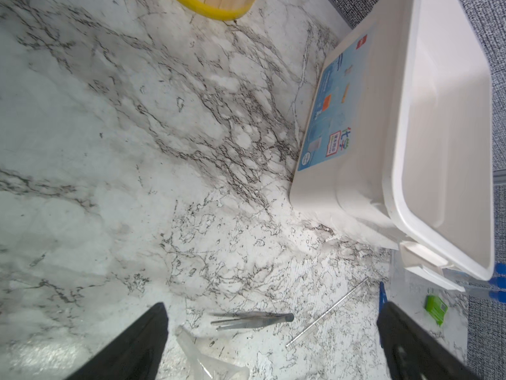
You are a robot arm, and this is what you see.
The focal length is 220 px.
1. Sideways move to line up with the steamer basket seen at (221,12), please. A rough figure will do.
60 mm to the left
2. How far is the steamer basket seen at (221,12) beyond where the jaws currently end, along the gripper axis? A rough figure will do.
283 mm
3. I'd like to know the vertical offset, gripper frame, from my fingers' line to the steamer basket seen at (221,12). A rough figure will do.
156 mm up
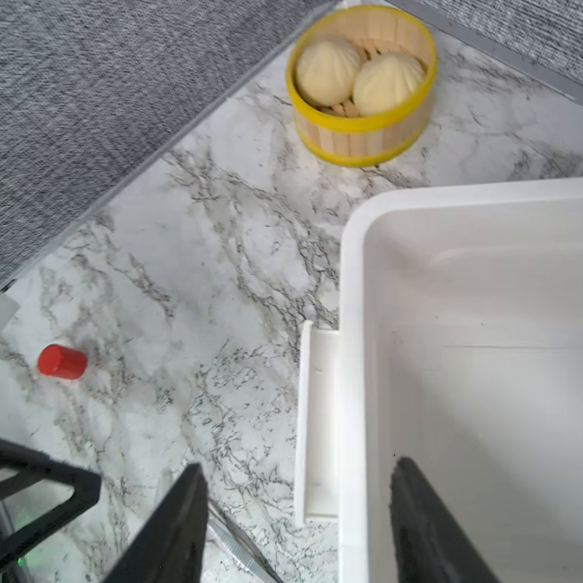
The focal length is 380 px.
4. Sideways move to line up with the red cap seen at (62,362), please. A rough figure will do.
226 mm to the left
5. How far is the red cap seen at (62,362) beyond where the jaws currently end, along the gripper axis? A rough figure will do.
244 mm
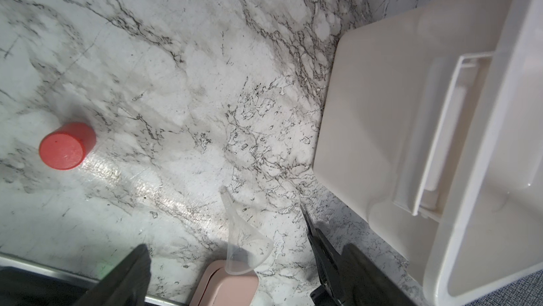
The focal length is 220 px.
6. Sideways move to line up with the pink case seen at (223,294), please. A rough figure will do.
22 mm to the left
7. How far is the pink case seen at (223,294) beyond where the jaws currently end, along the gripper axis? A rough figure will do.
88 mm
